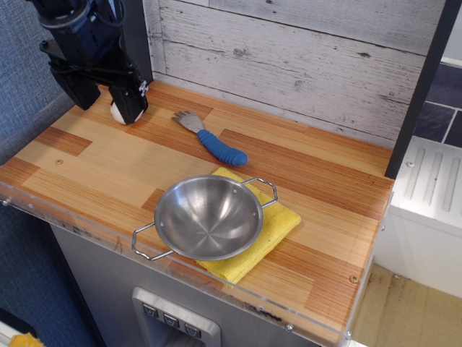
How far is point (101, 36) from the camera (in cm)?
36.1
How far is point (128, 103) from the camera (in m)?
0.38
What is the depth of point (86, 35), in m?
0.34
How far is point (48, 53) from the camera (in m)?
0.38
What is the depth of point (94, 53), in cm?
36.0
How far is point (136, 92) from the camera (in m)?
0.37
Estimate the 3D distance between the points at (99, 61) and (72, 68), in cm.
4.2
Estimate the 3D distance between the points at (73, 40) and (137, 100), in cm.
8.2
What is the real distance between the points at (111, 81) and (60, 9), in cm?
7.4
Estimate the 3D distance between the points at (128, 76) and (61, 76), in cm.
6.8
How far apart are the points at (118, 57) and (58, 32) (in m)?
0.05
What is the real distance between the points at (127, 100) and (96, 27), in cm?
6.3
